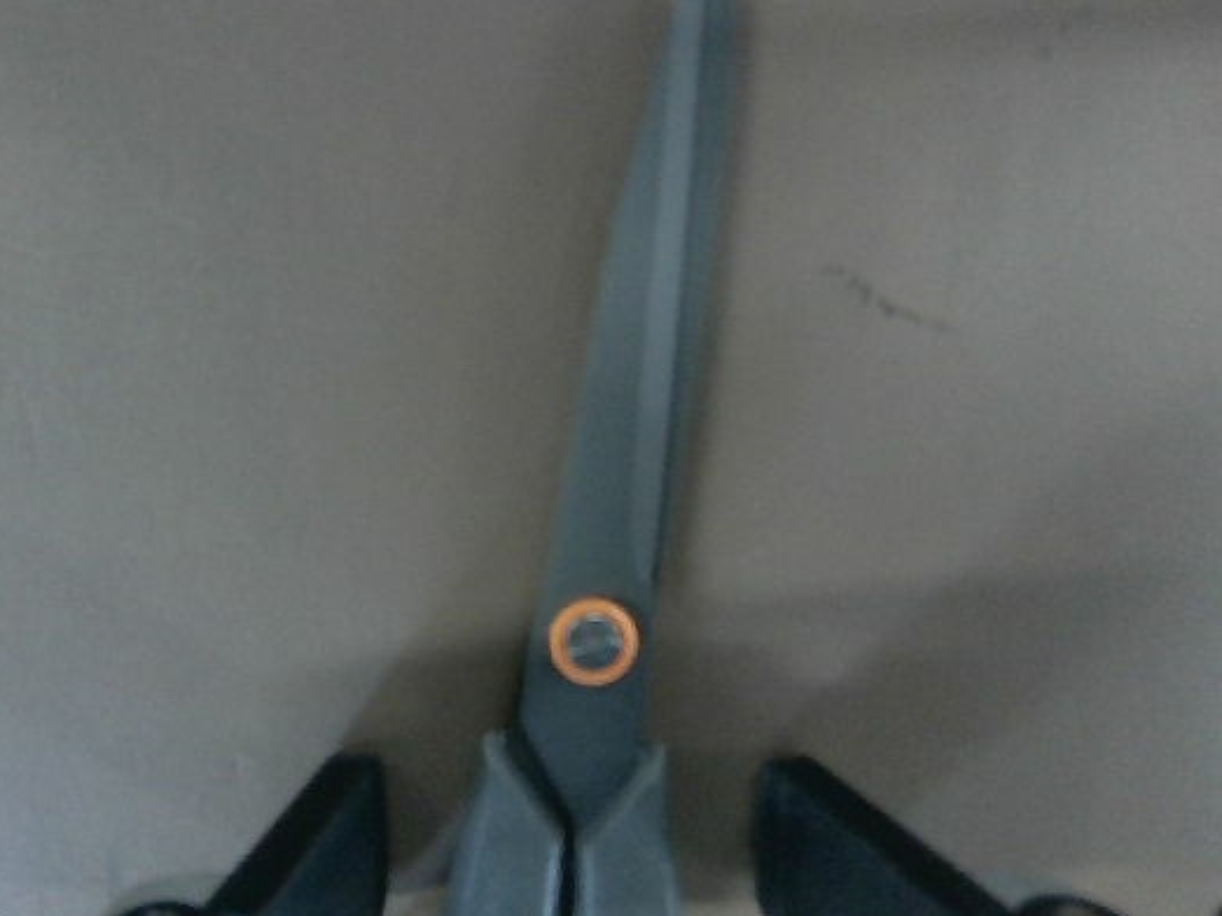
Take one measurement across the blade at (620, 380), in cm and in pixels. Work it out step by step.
Actual size ~ 1.3 cm
Endpoints: (584, 375), (686, 390)
Apparent size = sqrt((686 - 584)**2 + (390 - 375)**2) = 103 px
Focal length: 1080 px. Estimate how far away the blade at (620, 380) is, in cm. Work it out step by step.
Depth = focal length * actual size / apparent size = 1080 * 1.3 / 103 = 13.6 cm
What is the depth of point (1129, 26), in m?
0.126
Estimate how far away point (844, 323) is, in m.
0.132
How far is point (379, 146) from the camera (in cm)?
13.1
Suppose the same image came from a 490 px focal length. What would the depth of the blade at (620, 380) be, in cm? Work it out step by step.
Depth = focal length * actual size / apparent size = 490 * 1.3 / 103 = 6.2 cm
